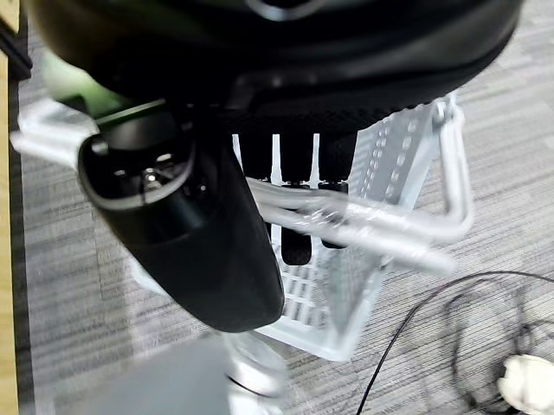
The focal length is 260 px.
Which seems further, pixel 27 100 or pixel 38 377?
pixel 27 100

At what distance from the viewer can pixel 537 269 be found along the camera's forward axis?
62.9cm

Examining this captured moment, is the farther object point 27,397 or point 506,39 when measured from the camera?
point 27,397

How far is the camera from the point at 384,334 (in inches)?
22.88

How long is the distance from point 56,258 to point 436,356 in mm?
899

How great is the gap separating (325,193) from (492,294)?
28.29 inches

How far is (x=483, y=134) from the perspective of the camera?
0.762m

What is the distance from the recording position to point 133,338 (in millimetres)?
572

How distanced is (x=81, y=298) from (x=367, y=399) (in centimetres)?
66.3

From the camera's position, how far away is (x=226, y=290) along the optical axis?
0.255ft

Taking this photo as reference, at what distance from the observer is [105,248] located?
63.8cm

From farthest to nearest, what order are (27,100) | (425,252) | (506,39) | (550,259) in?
(27,100) → (550,259) → (425,252) → (506,39)

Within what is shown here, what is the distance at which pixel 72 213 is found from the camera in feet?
2.184

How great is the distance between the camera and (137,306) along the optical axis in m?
0.595

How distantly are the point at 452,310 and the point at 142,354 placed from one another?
696mm

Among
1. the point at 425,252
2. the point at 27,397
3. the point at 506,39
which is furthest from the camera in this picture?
the point at 27,397

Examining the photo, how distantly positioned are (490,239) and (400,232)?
0.709m

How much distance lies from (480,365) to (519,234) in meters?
0.340

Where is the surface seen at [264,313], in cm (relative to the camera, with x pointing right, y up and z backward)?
(-0.5, -3.9, -10.3)

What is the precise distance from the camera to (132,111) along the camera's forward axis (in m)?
0.051

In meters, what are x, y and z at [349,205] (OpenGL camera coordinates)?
(0.033, 0.004, -0.117)

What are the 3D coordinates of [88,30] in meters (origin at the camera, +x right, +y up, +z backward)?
(-0.029, 0.028, -0.040)

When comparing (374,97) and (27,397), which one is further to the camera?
(27,397)
